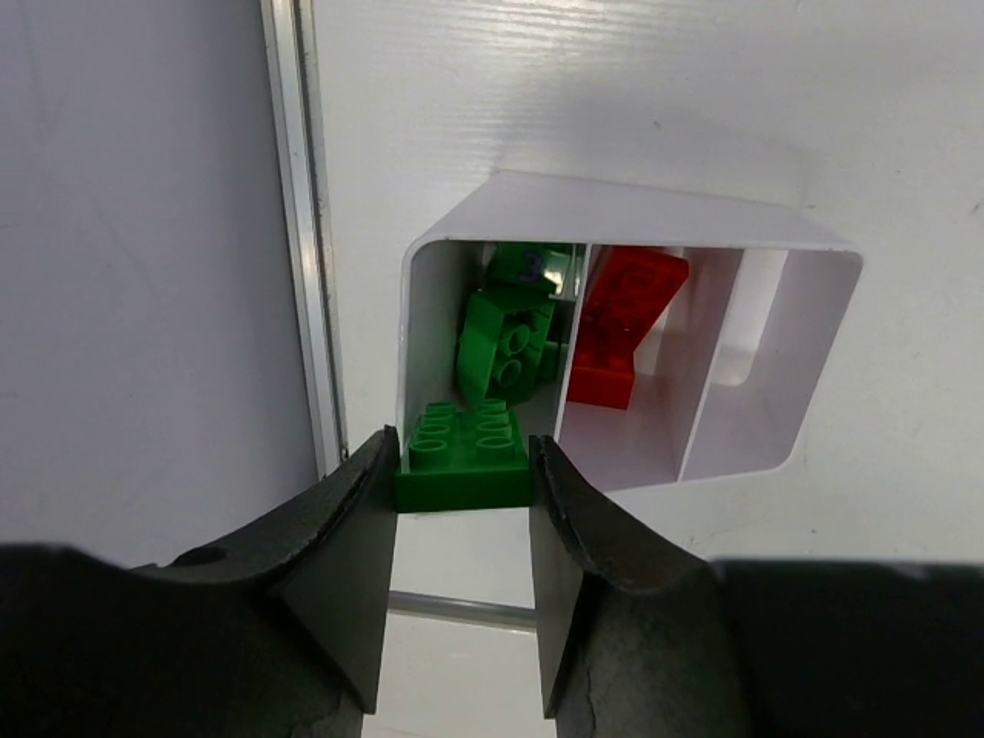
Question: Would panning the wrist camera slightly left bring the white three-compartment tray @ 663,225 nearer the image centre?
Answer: no

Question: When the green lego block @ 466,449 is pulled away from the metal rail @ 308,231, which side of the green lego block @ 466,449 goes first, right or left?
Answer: right

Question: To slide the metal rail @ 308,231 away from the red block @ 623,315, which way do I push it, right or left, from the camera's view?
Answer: left

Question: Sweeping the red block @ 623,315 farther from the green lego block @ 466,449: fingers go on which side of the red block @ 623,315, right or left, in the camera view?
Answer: left

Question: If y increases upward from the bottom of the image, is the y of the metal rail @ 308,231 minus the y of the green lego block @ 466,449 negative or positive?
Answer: positive

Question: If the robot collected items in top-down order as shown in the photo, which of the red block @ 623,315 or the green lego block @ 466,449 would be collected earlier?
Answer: the red block

